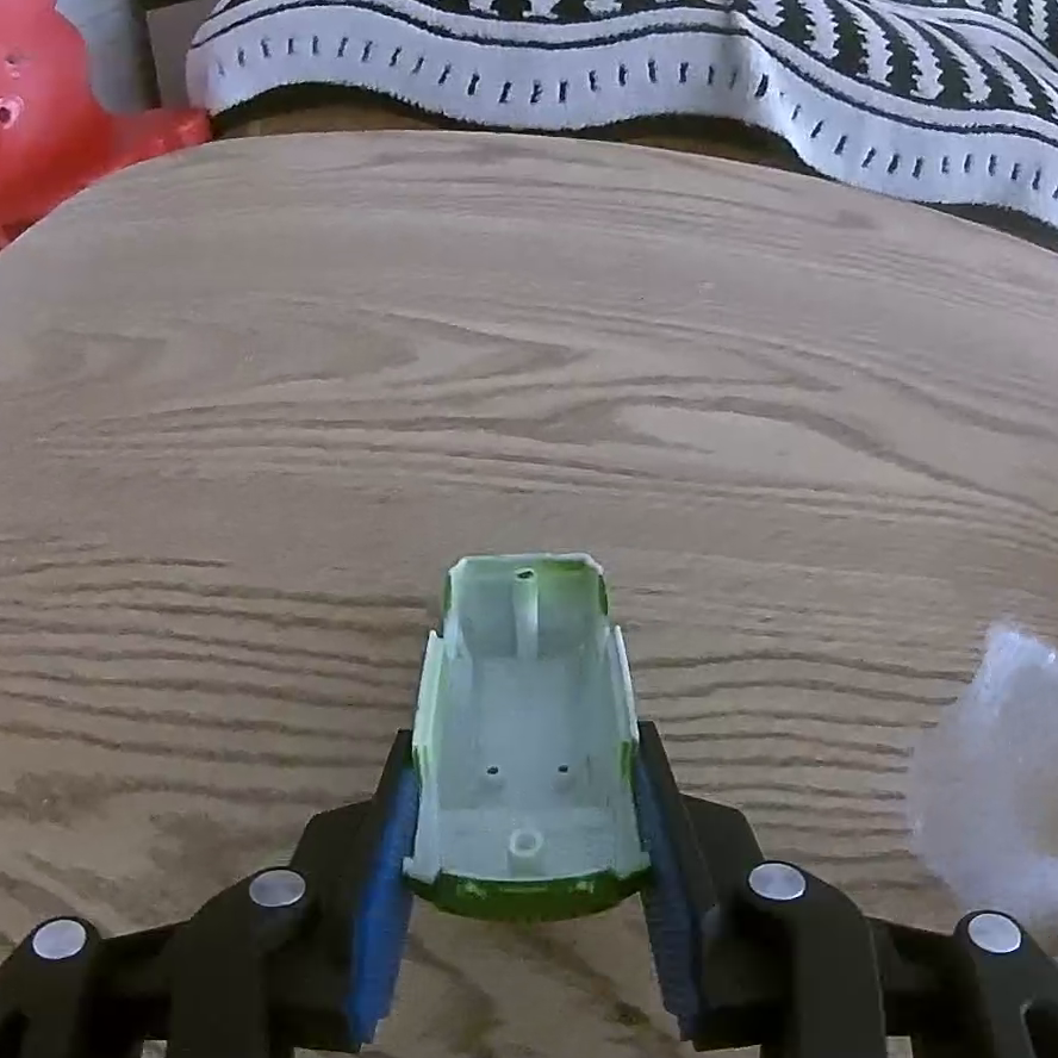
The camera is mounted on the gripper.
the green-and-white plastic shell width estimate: 0.037 metres
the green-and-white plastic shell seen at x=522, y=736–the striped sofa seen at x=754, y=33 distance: 0.785 metres
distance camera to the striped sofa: 0.586 metres
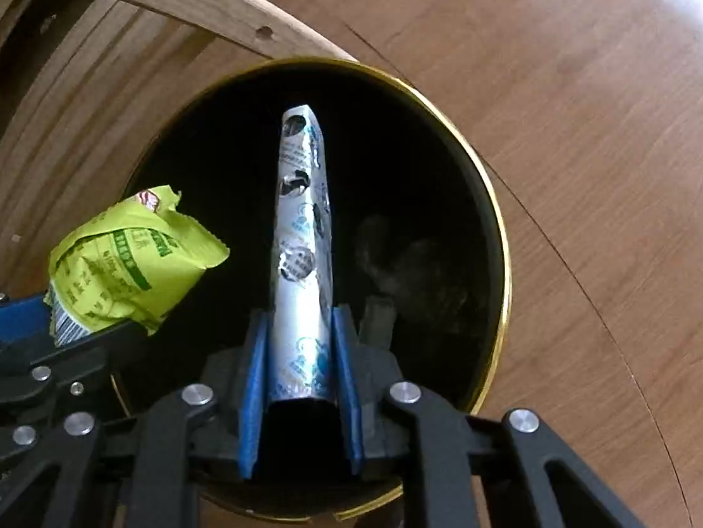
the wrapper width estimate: 0.017 metres
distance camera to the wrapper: 0.122 metres
